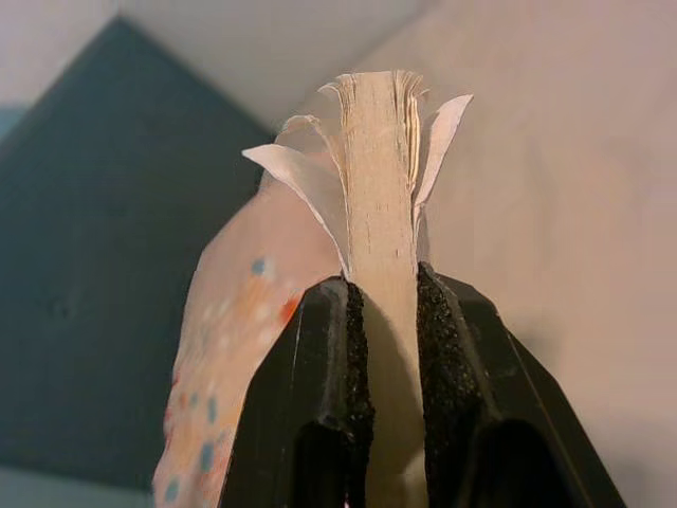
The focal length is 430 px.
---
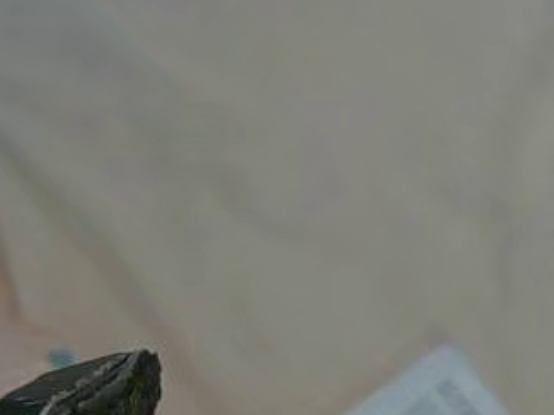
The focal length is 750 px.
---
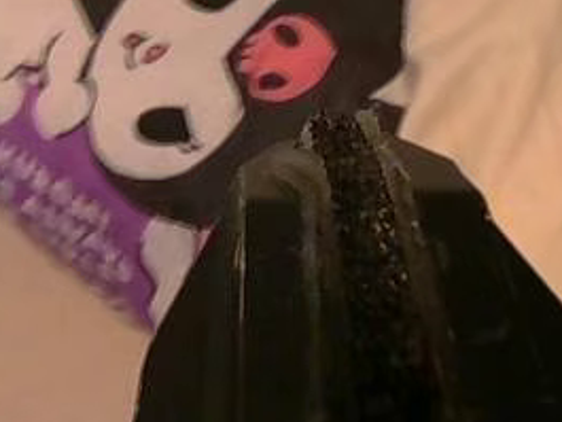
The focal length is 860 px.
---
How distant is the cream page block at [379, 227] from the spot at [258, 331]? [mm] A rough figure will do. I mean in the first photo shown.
400 millimeters.
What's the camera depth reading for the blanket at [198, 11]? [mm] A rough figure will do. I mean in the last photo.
344 millimeters.
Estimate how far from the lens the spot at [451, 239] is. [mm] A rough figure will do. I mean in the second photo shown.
517 millimeters.
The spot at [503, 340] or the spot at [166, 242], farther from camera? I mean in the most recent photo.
The spot at [166, 242].
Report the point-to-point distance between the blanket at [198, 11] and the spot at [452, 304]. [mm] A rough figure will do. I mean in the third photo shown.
291 millimeters.
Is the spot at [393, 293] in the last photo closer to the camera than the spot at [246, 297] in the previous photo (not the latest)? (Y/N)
Y.
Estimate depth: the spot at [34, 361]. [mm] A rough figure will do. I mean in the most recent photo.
399 millimeters.
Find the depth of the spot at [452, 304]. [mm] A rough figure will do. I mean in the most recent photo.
70 millimeters.
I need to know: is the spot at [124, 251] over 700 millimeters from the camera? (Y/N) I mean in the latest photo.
N.
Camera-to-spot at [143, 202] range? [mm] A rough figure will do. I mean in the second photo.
596 millimeters.
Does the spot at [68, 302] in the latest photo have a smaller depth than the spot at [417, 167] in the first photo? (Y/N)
N.
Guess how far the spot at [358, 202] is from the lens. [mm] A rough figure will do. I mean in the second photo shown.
556 millimeters.
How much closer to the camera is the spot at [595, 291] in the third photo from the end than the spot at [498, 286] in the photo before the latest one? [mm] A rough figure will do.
111 millimeters.
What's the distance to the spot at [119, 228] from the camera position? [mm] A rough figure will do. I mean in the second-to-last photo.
582 millimeters.
